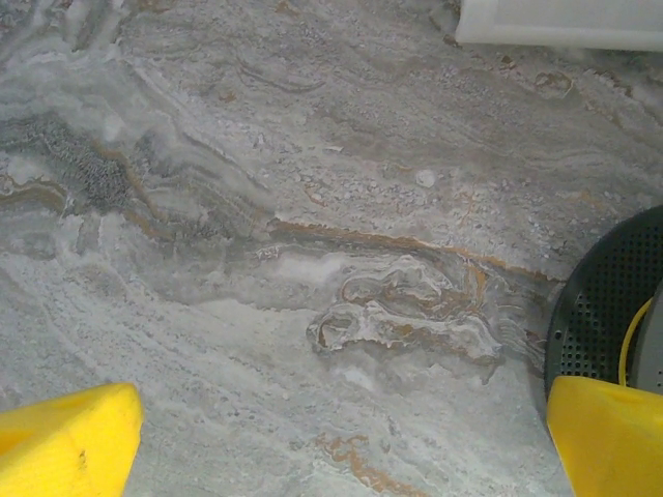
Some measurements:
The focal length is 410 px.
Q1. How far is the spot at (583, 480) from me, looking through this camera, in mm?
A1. Approximately 82 millimetres

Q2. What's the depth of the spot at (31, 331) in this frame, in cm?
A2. Approximately 21.7 centimetres

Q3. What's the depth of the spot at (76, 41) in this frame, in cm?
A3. Approximately 23.0 centimetres

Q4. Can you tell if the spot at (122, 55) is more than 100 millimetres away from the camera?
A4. Yes

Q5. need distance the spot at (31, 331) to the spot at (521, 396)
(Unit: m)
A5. Approximately 0.268 metres

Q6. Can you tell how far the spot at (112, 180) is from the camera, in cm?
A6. Approximately 22.4 centimetres

